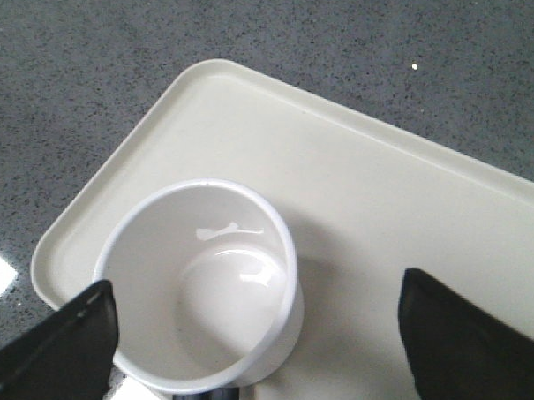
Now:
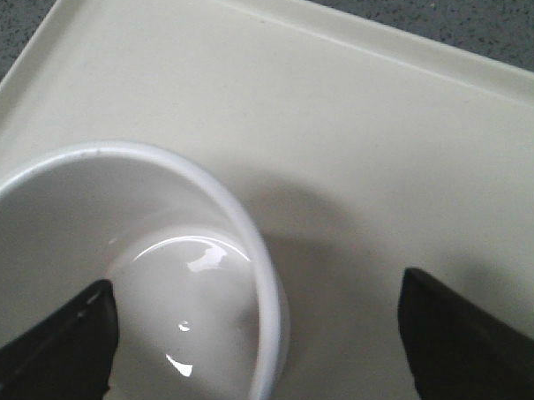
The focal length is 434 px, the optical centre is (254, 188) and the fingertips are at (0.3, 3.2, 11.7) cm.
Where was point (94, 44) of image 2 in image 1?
[189, 118]
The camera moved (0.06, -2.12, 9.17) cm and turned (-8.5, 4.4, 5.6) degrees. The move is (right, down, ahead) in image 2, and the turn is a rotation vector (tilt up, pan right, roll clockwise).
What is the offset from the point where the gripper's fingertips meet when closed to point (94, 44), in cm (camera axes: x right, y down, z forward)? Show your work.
Same point in image 1: (189, 118)
Lens distortion: small
Corrected for the turn = (189, 118) rotated by (8.5, -4.4, -5.6) degrees = (141, 57)
Parallax in x = 141 - 94 = 47 px
Pixels from centre = 141 - 254 = -113 px
Depth = (focal length × move right - pixels from centre × move ahead) / parallax = (434 × 0.06 - (-113) × 9.17) / 47 = (26.04 - (-1036.21)) / 47 = 1062.25 / 47 = 22.6 cm
Right of the camera = (x - centre x) × depth / focal length = (94 - 254) × 22.6 / 434 = -8.3 cm
Down from the camera = (y - centre y) × depth / focal length = (44 - 188) × 22.6 / 434 = -7.5 cm
From the fingertips = (right, down, depth) - fingertips = (-8.3, -7.5, 22.6) - (0.3, 3.2, 11.7) = (-8.6, -10.7, 10.9) cm
Would closing now pinch that exact spot? no
